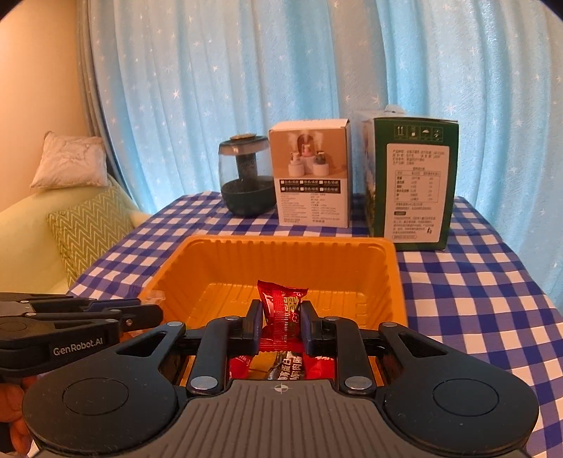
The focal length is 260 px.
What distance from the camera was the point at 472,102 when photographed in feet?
1.387

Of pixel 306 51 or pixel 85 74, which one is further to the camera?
pixel 85 74

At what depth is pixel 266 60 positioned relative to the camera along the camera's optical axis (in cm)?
62.2

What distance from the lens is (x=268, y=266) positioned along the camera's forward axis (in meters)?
0.337

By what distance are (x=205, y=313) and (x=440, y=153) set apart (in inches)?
15.01

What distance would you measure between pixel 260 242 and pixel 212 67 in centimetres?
73.2

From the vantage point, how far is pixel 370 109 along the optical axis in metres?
0.522

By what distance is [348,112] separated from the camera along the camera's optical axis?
0.550m

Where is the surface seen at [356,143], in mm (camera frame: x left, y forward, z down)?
(-159, 508, -209)

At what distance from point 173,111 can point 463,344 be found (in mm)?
1084

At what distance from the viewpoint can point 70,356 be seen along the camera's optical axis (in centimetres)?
8.9

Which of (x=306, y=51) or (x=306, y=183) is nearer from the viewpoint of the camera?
(x=306, y=183)

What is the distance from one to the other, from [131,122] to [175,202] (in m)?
0.690

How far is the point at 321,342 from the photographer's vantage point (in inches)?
3.56

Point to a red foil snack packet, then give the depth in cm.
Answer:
[282, 303], 14.1 cm

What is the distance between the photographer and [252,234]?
1.617ft

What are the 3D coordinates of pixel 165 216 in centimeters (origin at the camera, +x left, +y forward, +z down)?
(29.5, 62.6, -7.0)

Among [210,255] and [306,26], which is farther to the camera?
[306,26]
